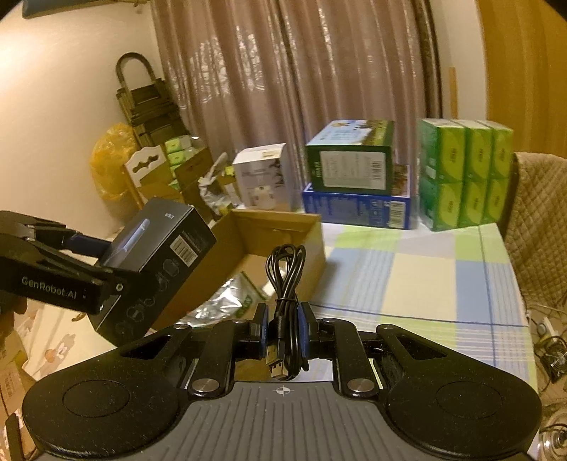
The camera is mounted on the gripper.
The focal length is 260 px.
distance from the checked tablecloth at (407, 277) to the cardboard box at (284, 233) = 0.273 meters
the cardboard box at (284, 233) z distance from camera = 0.557 meters
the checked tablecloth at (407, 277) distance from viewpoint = 0.497 meters
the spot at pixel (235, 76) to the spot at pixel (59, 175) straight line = 1.302 meters
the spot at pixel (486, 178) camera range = 0.490 meters
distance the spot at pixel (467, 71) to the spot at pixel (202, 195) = 1.286 meters
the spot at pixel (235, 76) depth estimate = 1.496 meters
